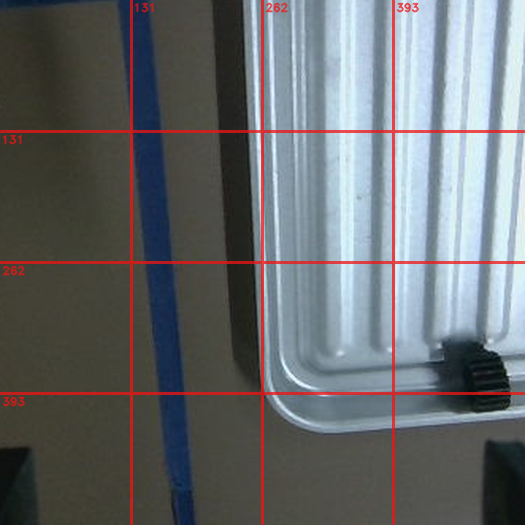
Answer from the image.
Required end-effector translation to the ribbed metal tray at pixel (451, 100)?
2.8 inches to the right, 3.1 inches up and 3.6 inches forward in the gripper frame.
